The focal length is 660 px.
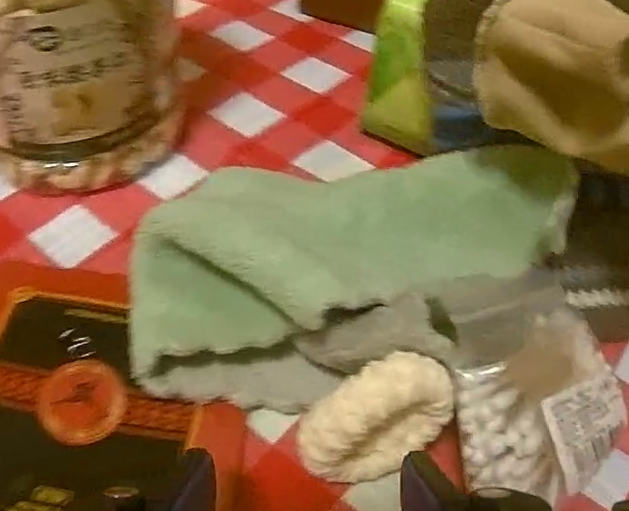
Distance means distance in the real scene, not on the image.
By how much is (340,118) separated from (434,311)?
167 mm

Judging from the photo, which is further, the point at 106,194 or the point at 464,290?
the point at 106,194

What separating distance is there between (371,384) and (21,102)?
17.0 cm

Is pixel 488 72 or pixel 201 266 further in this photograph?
pixel 201 266

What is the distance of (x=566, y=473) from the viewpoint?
0.17m

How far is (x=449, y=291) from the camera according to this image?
0.18 meters

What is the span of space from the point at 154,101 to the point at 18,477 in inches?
6.29

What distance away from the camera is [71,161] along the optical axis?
259 mm

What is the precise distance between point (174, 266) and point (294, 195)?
48 mm

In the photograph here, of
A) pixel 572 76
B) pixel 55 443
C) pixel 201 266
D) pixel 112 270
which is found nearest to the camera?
pixel 572 76

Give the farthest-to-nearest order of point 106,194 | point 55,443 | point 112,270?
point 106,194, point 112,270, point 55,443

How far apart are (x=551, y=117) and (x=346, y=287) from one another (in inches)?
3.07

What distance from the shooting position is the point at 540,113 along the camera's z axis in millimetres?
180

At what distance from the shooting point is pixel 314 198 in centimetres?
22.8

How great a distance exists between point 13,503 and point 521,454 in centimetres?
15.2

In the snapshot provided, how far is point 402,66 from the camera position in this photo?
274 millimetres

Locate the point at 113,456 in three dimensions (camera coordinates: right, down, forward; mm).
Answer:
(-63, 62, 192)

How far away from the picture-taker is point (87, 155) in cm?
26.0

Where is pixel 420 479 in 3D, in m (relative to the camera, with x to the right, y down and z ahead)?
(0.021, 0.044, 0.124)

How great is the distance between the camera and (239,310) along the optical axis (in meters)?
0.21

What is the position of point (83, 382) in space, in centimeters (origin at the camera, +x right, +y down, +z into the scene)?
(-7.8, 4.2, 20.7)

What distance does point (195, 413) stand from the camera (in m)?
0.20

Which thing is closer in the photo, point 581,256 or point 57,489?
point 57,489
